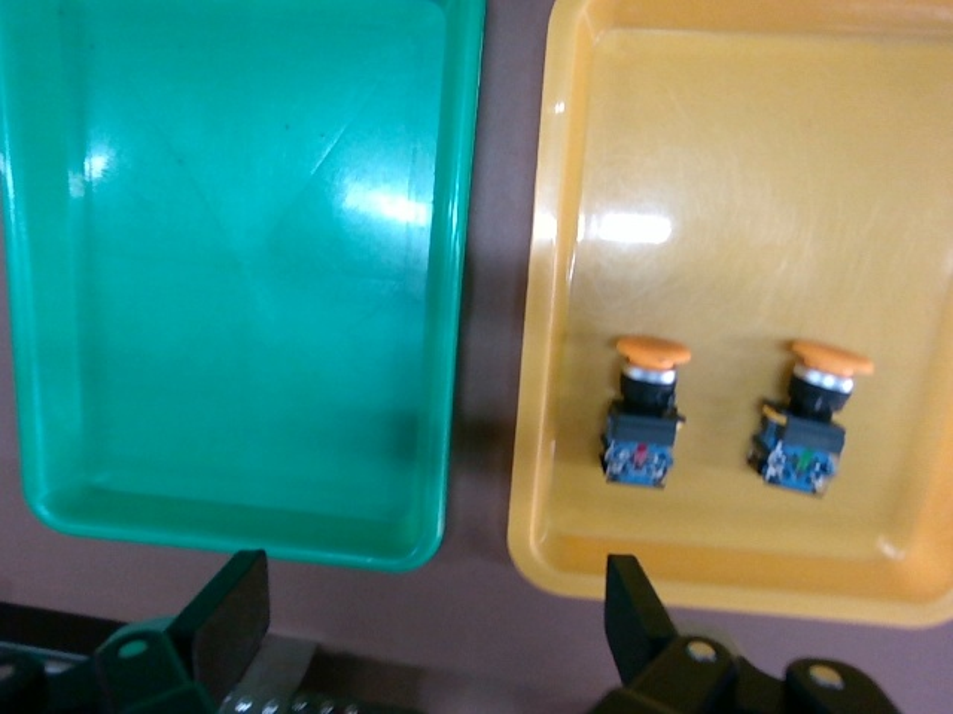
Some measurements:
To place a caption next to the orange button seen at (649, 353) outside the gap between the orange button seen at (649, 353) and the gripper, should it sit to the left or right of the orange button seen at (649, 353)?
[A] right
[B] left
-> A
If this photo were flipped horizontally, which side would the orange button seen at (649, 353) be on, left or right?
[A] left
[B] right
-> A
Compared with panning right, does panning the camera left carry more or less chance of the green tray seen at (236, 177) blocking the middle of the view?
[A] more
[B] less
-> A
